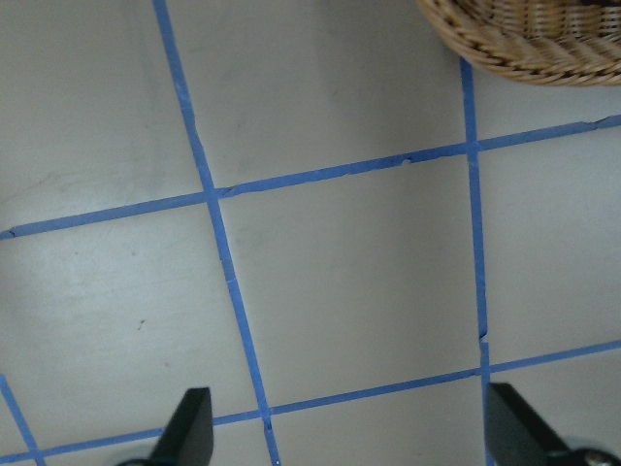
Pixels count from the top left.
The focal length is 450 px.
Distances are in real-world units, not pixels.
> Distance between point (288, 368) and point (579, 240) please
313 millimetres
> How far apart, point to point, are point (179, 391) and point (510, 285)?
349 millimetres
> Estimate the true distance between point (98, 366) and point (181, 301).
110 millimetres
